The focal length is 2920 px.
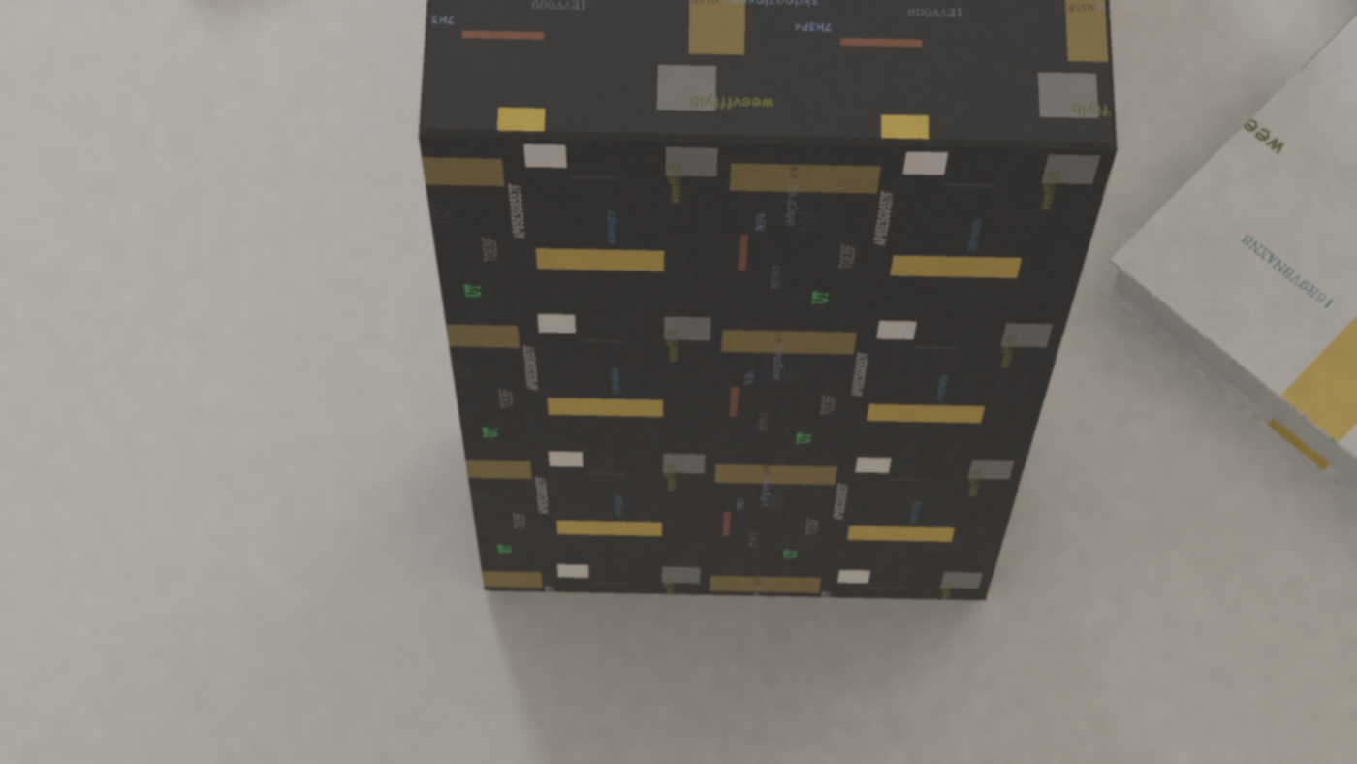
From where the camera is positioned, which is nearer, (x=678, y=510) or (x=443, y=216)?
(x=443, y=216)

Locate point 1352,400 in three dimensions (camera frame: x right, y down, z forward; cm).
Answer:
(12.7, 0.4, 55.3)

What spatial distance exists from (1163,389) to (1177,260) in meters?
0.025

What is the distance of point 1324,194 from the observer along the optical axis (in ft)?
1.875

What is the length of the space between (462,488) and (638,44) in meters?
0.176

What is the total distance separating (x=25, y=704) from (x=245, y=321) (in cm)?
8.7

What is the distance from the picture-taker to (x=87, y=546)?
1.816ft

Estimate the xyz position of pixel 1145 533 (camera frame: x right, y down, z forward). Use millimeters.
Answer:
(89, 29, 556)

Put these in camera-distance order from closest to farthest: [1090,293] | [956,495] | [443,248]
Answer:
[443,248] → [956,495] → [1090,293]

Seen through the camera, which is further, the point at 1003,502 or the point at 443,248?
the point at 1003,502

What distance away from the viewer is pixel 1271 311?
22.07 inches

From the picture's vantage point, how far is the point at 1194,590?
1.810ft

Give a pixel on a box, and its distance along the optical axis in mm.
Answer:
[757, 280], 431 mm

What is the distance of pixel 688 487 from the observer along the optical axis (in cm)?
50.2

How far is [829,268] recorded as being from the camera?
0.427 meters

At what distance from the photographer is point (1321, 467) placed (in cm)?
56.1

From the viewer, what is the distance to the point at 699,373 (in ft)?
1.512
